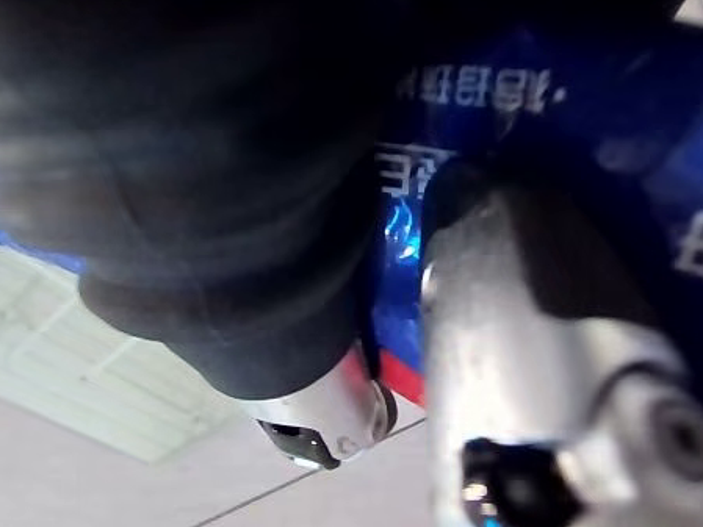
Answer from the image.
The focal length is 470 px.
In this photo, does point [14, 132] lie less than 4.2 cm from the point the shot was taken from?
Nope
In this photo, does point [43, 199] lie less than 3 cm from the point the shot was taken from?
Nope
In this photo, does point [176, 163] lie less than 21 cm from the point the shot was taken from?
Yep
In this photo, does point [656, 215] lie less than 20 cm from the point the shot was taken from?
Yep
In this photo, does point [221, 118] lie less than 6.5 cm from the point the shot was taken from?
Nope
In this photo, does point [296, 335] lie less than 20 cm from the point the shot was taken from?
Yep
